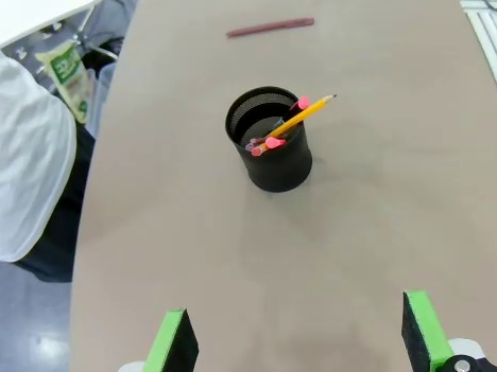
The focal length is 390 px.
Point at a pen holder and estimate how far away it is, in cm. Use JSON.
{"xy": [281, 169], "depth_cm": 41.7}
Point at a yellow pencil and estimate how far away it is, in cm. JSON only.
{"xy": [284, 128], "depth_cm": 36.3}
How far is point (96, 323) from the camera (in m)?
0.43
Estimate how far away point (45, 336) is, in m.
1.39
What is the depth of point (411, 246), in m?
0.42
